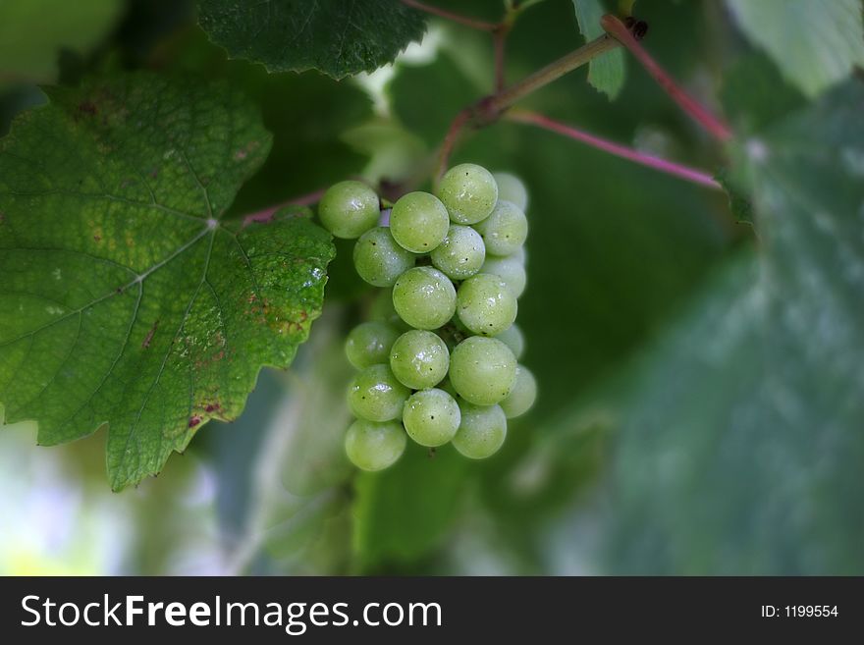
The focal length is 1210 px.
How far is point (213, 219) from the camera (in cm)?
31.1
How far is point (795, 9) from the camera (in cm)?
35.6
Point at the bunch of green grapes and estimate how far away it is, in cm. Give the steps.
Position in the image: (436, 314)
Opposite edges: (430, 447), (454, 167)
Size in pixels = √((454 − 430)² + (447 − 167)²) = 281 px
Real size ≈ 6.9 cm
Distance from the camera = focal length × real size / size in pixels = 1210 × 6.9 / 281 = 29.7 cm
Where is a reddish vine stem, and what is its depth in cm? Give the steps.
Position in the image: (615, 147)
Opposite edges: (509, 112), (721, 187)
Size in pixels = √((721 − 509)² + (187 − 112)²) = 225 px
Real size ≈ 6.3 cm
Distance from the camera = focal length × real size / size in pixels = 1210 × 6.3 / 225 = 33.9 cm
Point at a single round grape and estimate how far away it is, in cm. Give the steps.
Position in the image: (424, 297)
Opposite edges: (399, 277), (450, 318)
Size in pixels = √((450 − 399)² + (318 − 277)²) = 65 px
Real size ≈ 1.6 cm
Distance from the camera = focal length × real size / size in pixels = 1210 × 1.6 / 65 = 29.8 cm
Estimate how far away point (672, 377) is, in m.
0.486
